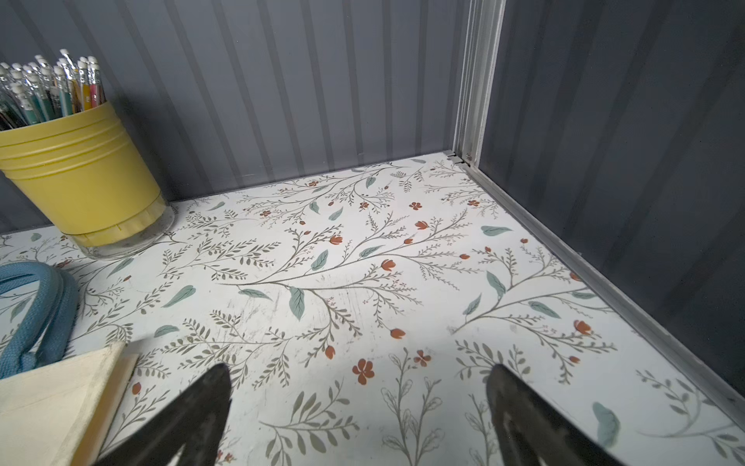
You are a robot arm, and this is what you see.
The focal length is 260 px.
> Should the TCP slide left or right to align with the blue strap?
Left.
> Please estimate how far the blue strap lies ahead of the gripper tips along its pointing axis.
Approximately 12.0 centimeters.
